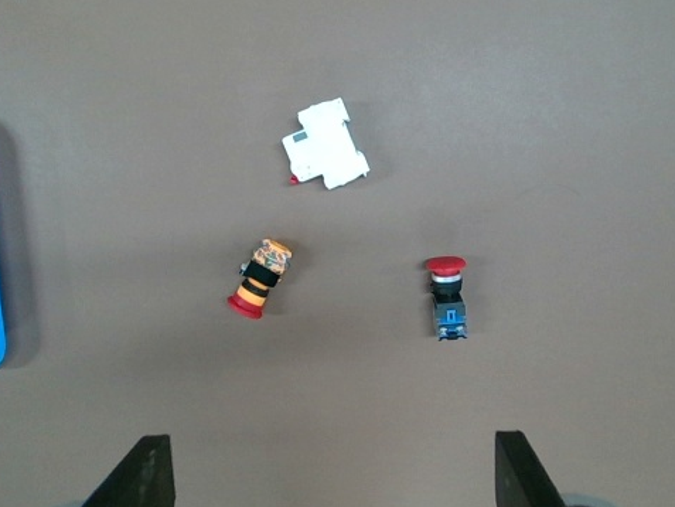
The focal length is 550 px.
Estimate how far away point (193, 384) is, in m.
0.59
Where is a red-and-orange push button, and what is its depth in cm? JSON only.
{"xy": [261, 278], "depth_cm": 53.6}
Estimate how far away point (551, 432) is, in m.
0.59
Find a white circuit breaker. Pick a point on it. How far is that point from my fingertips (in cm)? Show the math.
Where the fingertips would meet: pixel (333, 442), depth ≈ 16.4 cm
White circuit breaker: pixel (324, 146), depth ≈ 51.1 cm
Ahead = object depth - fingertip depth = 51.1 - 16.4 = 34.7 cm
Right of the fingertips ≈ -3.1 cm
Down from the fingertips ≈ -14.9 cm
Straight-line distance = sqrt(ahead^2 + right^2 + down^2) = sqrt(34.7^2 + (-3.1)^2 + (-14.9)^2) = 37.9 cm
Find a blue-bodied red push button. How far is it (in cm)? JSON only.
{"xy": [446, 296], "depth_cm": 53.3}
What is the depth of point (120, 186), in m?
0.56
